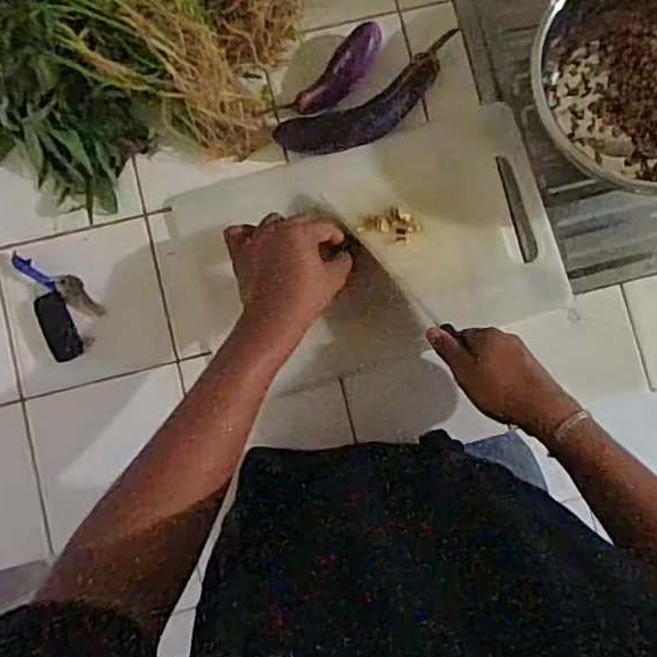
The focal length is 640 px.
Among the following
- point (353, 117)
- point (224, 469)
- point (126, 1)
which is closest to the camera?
point (224, 469)

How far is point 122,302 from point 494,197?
0.398 m

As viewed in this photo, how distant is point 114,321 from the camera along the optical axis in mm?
688

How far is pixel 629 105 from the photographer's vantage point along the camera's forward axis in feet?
2.122

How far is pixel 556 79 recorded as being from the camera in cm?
65.3

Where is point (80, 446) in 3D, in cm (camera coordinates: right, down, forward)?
(-24.1, 11.4, 69.0)

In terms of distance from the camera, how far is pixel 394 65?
66.0cm

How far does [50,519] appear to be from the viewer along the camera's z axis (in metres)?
0.687

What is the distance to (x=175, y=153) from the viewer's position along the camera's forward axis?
0.678m

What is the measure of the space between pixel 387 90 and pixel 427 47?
7.3 centimetres

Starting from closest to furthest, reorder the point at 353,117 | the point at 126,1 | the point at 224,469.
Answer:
the point at 224,469 < the point at 126,1 < the point at 353,117

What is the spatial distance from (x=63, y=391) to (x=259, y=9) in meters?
0.423

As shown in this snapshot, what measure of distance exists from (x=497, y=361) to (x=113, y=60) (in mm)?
459

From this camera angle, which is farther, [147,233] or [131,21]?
[147,233]

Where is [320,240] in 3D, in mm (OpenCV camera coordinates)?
(-6, -83, 600)

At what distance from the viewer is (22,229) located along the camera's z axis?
0.706 metres

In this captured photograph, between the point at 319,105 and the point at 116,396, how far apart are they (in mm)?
361

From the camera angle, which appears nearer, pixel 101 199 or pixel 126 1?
pixel 126 1

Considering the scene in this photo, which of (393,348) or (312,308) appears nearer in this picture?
(312,308)

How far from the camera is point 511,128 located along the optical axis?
2.148 ft

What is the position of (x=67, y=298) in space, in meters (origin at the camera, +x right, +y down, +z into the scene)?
(-0.256, -0.033, 0.685)

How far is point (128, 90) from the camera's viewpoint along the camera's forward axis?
2.121 ft

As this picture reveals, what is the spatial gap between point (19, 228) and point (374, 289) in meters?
0.371
